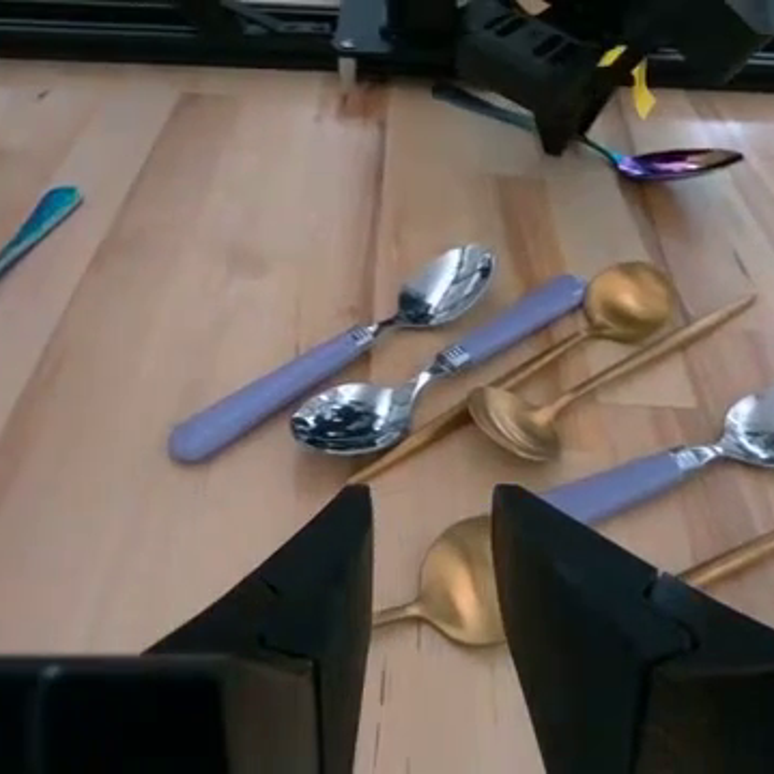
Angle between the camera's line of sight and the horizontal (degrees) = 47
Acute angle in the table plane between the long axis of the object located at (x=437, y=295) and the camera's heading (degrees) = 44
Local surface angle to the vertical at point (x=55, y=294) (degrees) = 90
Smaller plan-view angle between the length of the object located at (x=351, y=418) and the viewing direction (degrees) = 48
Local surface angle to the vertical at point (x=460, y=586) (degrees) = 58
